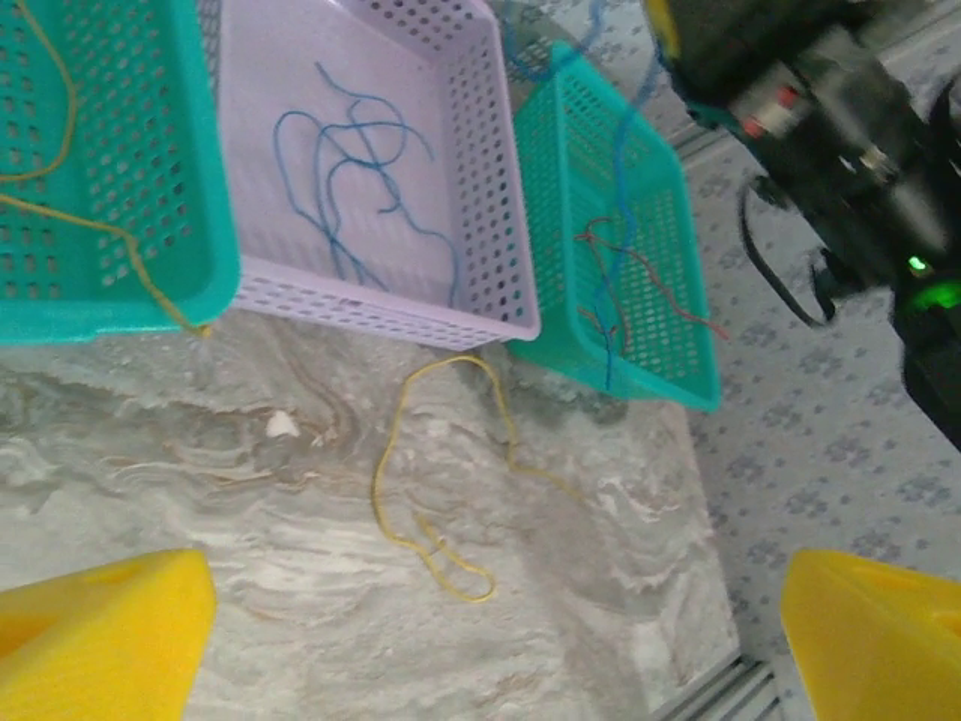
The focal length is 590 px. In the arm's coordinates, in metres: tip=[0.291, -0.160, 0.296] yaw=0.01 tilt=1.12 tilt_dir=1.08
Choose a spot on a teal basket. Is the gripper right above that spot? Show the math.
Teal basket: pixel (141, 171)
Going straight down, the gripper lands at: (69, 626)
Offset right in the image ≈ -0.041 m, after correcting for the viewing angle (in raw pixels, the point is right of the landing spot)
Offset up in the image ≈ 0.208 m
Image right, in the arm's axes = (cos(yaw), sin(yaw)) = (cos(0.01), sin(0.01)) = (1.000, 0.010)
Image up, in the arm's axes = (-sin(yaw), cos(yaw)) = (-0.010, 1.000)
Move = offset right * image right + offset up * image up = -0.041 * (1.000, 0.010) + 0.208 * (-0.010, 1.000) = (-0.043, 0.208) m
Target = tip + move = (0.291, -0.160) + (-0.043, 0.208) = (0.248, 0.048) m
Length of the move = sqrt((-0.043)^2 + 0.208^2) = 0.212 m
Lined up (within 0.02 m)? 0.212 >= 0.02, so no
